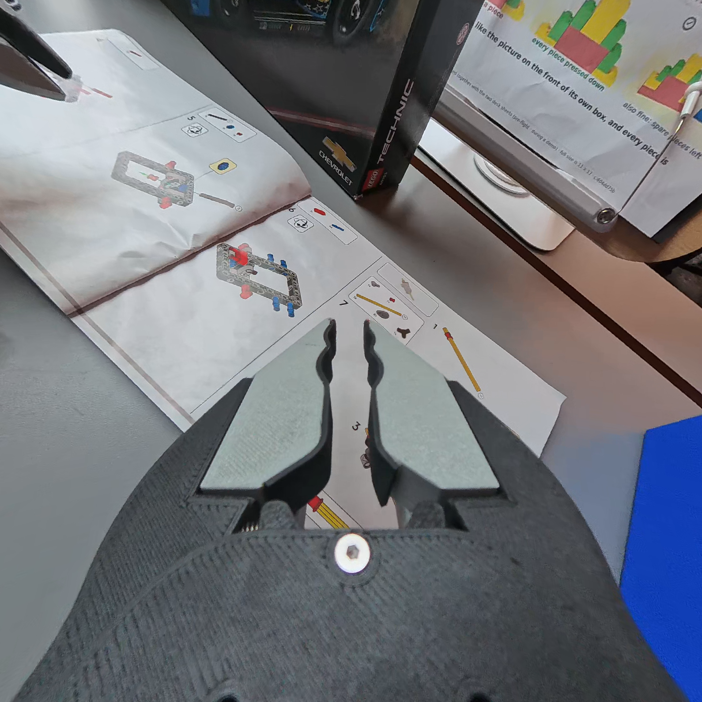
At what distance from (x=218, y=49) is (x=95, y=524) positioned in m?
0.423

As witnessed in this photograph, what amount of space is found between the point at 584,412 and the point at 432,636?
0.265 metres

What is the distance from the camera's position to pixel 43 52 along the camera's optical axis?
160 mm

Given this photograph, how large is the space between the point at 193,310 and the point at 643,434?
36.0 centimetres

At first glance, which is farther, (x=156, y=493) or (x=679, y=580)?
(x=679, y=580)

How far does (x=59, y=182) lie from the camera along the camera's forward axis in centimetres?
19.1

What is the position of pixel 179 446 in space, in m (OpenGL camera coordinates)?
(-0.042, -0.023, -0.073)

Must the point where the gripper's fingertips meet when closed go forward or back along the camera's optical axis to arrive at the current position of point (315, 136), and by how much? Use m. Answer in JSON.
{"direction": "forward", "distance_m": 0.115}

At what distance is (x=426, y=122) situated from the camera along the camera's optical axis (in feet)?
0.820

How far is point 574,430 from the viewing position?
0.745 feet

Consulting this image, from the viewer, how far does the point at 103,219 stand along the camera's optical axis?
18.5 cm

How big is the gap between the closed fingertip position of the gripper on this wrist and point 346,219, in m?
0.147

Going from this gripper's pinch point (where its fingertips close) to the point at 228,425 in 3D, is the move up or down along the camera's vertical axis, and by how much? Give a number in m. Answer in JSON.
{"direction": "down", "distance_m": 0.034}

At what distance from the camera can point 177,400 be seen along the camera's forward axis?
0.507 feet

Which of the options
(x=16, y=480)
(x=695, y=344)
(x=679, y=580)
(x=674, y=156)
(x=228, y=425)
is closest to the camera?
(x=228, y=425)

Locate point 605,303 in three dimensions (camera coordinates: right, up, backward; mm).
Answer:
(273, 51, -316)

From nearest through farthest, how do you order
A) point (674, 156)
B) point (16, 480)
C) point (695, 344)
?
point (16, 480)
point (674, 156)
point (695, 344)

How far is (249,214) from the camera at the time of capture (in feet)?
0.708

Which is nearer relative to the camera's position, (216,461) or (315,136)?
(216,461)

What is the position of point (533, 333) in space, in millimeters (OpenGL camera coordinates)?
(163, 16, -263)

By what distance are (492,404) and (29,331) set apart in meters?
0.279

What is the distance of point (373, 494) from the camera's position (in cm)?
16.2

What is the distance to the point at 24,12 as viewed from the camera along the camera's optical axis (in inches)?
10.14

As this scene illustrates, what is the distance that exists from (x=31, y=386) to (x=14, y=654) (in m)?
0.105

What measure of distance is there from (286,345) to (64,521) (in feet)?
0.416

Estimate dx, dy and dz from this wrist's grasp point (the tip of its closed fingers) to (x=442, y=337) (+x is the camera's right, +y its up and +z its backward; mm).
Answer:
(70, -4, -72)
